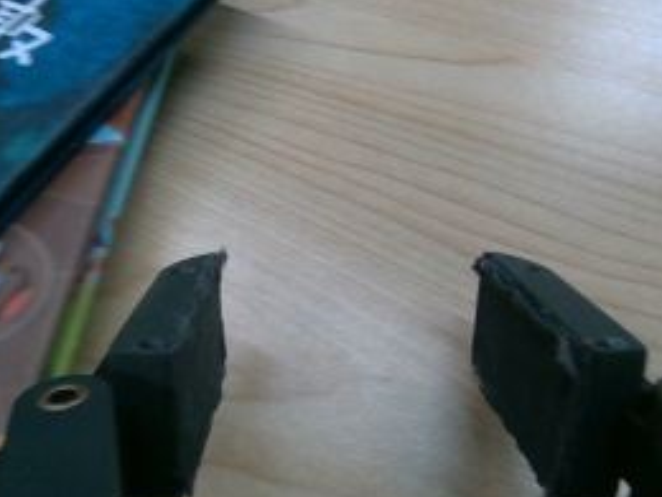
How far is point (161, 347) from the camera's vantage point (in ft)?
0.218

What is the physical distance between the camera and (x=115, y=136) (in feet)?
0.396

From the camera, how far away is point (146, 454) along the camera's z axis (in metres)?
0.069

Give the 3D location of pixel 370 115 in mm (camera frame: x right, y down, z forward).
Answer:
(10, -35, 146)

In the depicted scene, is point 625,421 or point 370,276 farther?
point 370,276

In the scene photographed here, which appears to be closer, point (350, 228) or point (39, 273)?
point (39, 273)

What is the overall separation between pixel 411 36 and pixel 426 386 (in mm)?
100

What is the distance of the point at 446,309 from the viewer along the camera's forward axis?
119 millimetres

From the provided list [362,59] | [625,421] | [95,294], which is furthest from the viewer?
[362,59]

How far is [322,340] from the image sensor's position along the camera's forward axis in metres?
0.117

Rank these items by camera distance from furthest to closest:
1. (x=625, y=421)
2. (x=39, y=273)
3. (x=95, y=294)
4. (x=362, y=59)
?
(x=362, y=59)
(x=95, y=294)
(x=39, y=273)
(x=625, y=421)

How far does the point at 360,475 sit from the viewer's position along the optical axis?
0.103 metres

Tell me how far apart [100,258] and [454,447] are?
8.0cm

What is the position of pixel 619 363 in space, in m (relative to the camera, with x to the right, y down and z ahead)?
(0.033, 0.013, 0.065)

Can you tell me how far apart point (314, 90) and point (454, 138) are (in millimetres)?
40

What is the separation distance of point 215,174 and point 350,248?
1.60 inches

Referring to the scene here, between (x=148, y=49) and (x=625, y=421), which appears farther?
(x=148, y=49)

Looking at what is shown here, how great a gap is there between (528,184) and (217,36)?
99mm

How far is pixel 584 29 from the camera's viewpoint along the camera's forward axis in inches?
6.19

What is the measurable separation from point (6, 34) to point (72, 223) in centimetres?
5.4

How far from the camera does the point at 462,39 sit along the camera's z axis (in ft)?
0.520

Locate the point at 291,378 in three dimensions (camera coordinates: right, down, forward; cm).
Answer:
(-0.8, 2.7, 11.3)

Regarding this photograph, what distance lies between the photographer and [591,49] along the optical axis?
15.4cm
